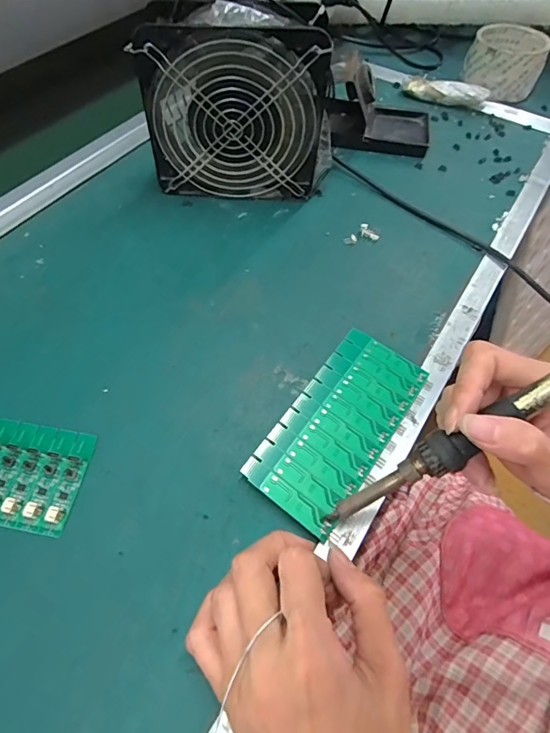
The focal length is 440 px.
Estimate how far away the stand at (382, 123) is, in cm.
47.3
